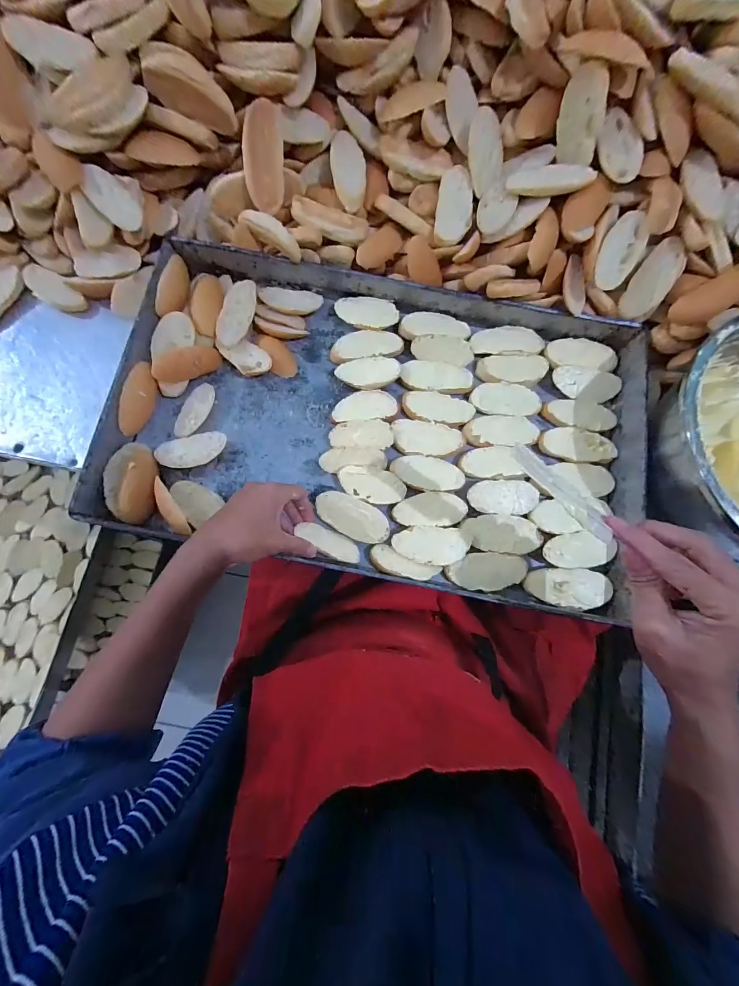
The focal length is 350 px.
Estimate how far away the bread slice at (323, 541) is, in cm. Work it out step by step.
Endpoints: (295, 527), (359, 560)
Physical size ~ 8.4 cm
Size in the image = sqrt((359 - 295)**2 + (560 - 527)**2) = 72 px
Depth = focal length * physical size / size in the image = 350 * 8.4 / 72 = 40.8 cm
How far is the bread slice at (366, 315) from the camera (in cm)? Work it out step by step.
Endpoints: (334, 310), (399, 314)
Physical size ~ 8.6 cm
Size in the image = sqrt((399 - 334)**2 + (314 - 310)**2) = 65 px
Depth = focal length * physical size / size in the image = 350 * 8.6 / 65 = 46.3 cm
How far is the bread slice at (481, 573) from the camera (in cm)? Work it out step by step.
Endpoints: (444, 572), (527, 572)
Physical size ~ 9.6 cm
Size in the image = 527 - 444 = 83 px
Depth = focal length * physical size / size in the image = 350 * 9.6 / 83 = 40.5 cm
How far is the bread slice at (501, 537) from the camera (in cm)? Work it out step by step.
Endpoints: (461, 529), (542, 538)
Physical size ~ 9.7 cm
Size in the image = sqrt((542 - 461)**2 + (538 - 529)**2) = 81 px
Depth = focal length * physical size / size in the image = 350 * 9.7 / 81 = 41.9 cm
